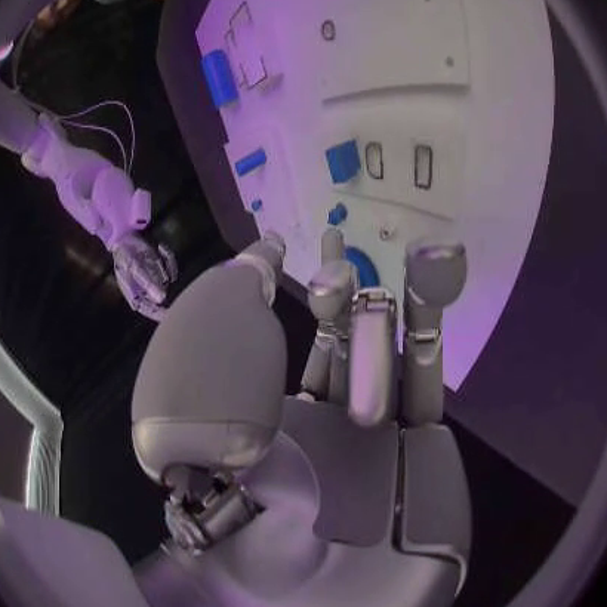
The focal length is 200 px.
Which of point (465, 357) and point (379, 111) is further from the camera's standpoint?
point (465, 357)

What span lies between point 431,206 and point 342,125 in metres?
0.086

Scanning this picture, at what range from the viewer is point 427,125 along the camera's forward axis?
9.0cm

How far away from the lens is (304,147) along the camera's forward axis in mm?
177

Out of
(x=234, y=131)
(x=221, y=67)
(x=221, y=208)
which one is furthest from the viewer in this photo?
(x=221, y=208)

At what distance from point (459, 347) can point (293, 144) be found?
0.785ft

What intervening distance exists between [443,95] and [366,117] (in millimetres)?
58

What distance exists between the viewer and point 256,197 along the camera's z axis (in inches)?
11.23

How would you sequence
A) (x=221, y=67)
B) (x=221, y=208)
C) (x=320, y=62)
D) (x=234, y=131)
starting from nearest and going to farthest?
(x=320, y=62) < (x=221, y=67) < (x=234, y=131) < (x=221, y=208)

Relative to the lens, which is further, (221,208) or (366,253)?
(221,208)

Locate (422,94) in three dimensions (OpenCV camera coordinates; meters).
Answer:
(0.075, -0.100, 0.082)

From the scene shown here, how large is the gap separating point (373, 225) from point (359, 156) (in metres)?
0.056

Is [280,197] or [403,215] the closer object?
[403,215]

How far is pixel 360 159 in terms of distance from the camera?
139 mm

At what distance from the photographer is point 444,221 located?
0.120 metres

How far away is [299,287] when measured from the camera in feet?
1.278

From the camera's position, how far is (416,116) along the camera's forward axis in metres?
0.092

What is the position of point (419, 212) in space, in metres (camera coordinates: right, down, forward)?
(0.090, -0.054, 0.133)

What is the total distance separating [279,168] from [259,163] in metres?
0.025

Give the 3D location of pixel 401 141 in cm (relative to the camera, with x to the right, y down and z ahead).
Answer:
(6.7, -8.5, 10.7)

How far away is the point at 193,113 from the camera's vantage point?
11.96 inches

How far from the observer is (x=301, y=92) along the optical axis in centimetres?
14.0

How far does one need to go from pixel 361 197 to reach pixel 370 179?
0.080 feet
